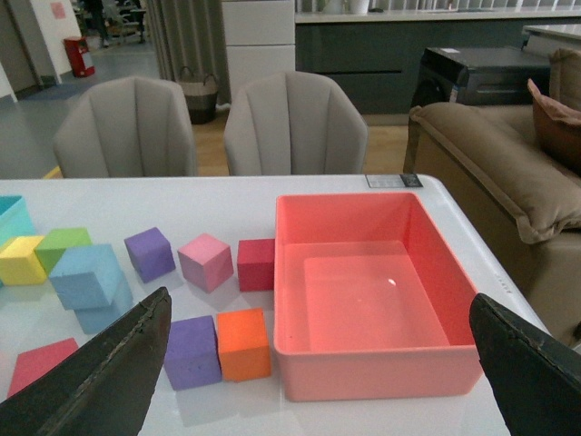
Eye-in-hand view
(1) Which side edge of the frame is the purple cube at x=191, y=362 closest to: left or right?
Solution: Left
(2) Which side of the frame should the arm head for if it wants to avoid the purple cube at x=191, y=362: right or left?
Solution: Right
